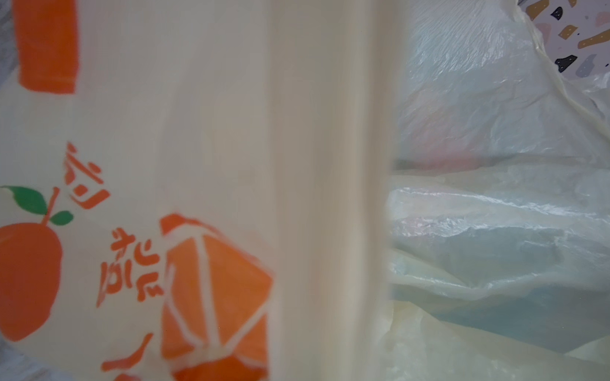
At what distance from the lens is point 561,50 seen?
0.615 meters

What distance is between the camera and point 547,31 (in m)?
0.630

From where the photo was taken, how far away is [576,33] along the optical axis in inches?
23.18

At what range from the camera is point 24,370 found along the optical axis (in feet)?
0.624
